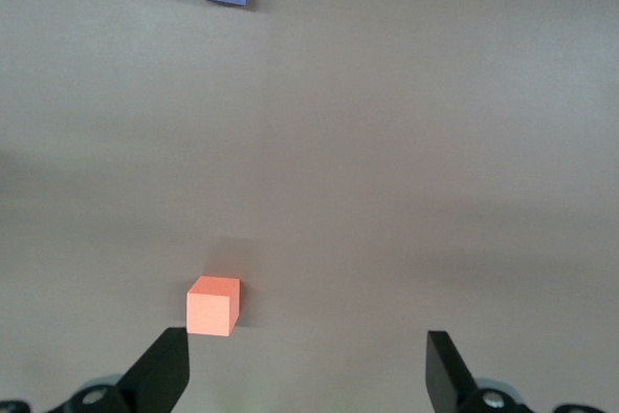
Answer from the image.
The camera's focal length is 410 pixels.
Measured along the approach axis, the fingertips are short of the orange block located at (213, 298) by 38.7 centimetres.
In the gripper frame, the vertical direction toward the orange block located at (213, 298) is down.
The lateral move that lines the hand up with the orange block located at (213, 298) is 15.9 centimetres left.
